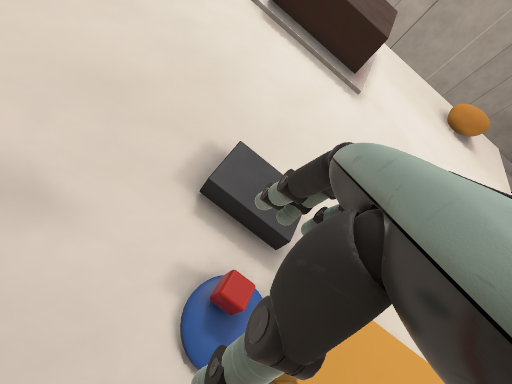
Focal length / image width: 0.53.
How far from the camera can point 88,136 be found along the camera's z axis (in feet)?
1.078

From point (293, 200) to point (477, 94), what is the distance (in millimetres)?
4364

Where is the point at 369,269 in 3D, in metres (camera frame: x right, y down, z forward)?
(0.029, 0.020, 0.071)

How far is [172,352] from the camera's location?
0.876 feet

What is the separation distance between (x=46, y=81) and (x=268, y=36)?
1.597ft

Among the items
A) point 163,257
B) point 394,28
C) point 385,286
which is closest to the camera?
point 385,286

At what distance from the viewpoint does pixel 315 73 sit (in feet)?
2.248

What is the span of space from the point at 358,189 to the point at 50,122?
0.356 m

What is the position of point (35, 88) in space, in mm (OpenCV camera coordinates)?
(-255, -120, 325)

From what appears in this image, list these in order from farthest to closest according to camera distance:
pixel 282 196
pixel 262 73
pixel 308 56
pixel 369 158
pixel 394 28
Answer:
pixel 394 28 > pixel 308 56 > pixel 262 73 > pixel 282 196 > pixel 369 158

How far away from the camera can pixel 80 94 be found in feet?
1.147

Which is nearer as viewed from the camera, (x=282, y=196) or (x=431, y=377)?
(x=282, y=196)

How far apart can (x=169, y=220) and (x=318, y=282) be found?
27.9 centimetres

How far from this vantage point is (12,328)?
0.730ft

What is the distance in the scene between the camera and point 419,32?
325.7 centimetres

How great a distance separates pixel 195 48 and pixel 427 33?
3.773 m

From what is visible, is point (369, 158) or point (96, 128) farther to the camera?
point (96, 128)

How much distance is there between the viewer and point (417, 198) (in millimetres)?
66

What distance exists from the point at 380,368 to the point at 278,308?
1.016ft

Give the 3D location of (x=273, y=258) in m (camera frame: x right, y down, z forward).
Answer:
(0.023, 0.088, 0.372)

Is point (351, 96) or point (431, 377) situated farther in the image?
point (351, 96)

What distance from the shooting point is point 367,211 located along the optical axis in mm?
80

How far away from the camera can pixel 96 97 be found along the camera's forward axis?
359 mm
